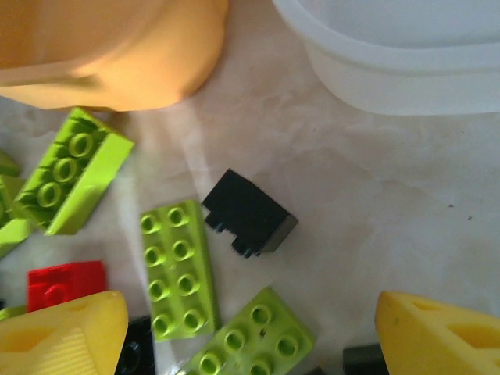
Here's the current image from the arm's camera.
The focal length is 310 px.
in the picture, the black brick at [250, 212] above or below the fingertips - above
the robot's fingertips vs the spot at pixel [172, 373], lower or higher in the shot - higher
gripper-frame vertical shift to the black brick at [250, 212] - 1.3 centimetres up
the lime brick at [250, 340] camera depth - 13.3 centimetres
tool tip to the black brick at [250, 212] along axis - 3.5 centimetres
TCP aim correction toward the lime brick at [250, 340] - 0.0 centimetres to the left / 4.4 centimetres down
